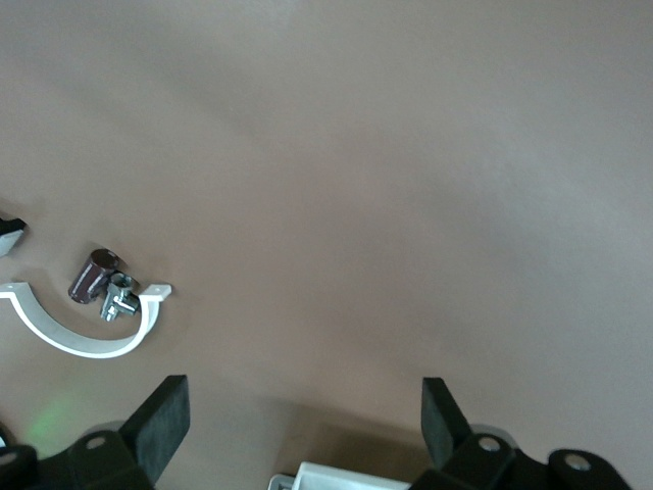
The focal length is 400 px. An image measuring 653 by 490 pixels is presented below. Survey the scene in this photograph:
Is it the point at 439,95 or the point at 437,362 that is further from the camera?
the point at 437,362

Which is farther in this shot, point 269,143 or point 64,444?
point 64,444

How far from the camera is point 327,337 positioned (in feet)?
1.53

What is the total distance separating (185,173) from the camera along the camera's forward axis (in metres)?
0.39

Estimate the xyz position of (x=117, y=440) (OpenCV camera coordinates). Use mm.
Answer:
(-59, 54, 110)

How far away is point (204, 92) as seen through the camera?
35.6cm

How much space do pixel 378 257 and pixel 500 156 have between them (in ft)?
0.50

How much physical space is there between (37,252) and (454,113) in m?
0.46

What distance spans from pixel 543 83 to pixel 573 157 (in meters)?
0.08

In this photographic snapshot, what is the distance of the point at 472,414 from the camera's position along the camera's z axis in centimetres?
50.6

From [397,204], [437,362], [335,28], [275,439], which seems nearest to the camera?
[335,28]

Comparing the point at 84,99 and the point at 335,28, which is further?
the point at 84,99

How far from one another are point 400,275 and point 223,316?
209mm

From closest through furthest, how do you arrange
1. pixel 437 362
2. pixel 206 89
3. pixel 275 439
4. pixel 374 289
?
pixel 206 89 → pixel 374 289 → pixel 437 362 → pixel 275 439

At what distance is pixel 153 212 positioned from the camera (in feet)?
1.34

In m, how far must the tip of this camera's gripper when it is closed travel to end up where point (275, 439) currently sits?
0.44

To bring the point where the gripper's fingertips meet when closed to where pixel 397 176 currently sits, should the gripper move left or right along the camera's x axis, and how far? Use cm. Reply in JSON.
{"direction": "right", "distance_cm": 7.5}

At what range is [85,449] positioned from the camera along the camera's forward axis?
103mm

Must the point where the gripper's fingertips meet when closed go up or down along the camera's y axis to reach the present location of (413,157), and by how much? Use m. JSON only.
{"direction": "up", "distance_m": 0.148}

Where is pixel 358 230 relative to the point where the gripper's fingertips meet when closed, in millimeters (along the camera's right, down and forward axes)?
(40, -82, 240)

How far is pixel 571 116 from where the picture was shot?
1.137 ft

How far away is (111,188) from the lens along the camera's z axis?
401 mm

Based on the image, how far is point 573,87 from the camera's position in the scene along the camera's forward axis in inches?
13.25

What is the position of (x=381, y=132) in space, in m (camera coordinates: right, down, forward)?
(0.047, -0.107, 0.362)

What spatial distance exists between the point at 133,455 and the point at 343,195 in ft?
1.01

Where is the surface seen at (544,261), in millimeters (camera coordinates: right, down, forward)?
(223, 13, 408)

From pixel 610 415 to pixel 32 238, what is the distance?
0.72 metres
